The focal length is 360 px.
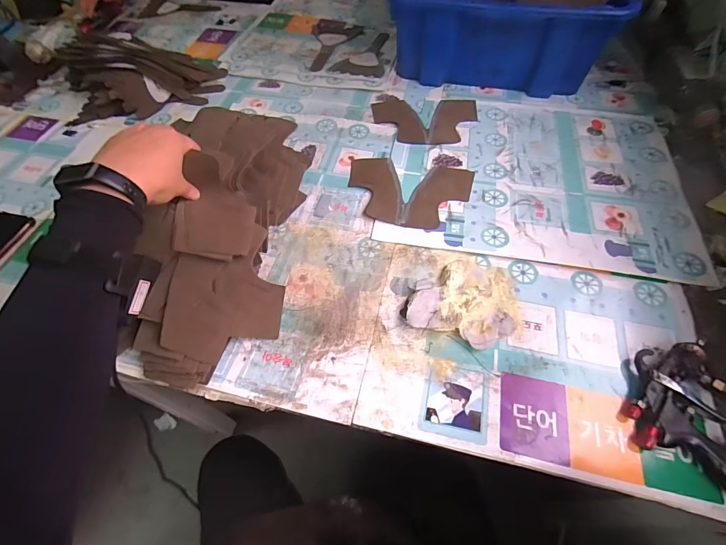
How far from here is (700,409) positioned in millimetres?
378

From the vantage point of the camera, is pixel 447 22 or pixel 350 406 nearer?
pixel 350 406

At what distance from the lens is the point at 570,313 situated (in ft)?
1.513

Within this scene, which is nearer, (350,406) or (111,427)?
(350,406)

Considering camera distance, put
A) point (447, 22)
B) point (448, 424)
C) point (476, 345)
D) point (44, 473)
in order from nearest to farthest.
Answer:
point (44, 473) < point (448, 424) < point (476, 345) < point (447, 22)

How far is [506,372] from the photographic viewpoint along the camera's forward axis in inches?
16.61

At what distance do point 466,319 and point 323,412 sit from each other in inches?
7.93

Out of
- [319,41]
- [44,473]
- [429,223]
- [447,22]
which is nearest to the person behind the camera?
[44,473]

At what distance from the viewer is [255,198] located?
458 mm

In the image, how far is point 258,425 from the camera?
1.039m

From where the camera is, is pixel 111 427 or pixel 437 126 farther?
pixel 111 427

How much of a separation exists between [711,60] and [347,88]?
27.50 inches

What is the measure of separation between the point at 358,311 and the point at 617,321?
1.056 feet

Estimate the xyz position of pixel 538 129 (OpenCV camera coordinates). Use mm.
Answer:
(319, -260, 665)

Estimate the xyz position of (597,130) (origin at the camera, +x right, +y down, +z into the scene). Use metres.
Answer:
(0.421, -0.254, 0.654)

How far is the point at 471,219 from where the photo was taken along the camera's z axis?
0.549 m

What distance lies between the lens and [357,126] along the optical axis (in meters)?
0.684

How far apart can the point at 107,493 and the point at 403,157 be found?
1119 millimetres

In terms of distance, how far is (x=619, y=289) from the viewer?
0.476 metres

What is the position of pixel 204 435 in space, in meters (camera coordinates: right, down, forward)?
(-0.492, 0.506, 1.129)

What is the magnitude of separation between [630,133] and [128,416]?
1.356 meters

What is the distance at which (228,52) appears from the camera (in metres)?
0.842

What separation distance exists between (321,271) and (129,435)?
90.5cm
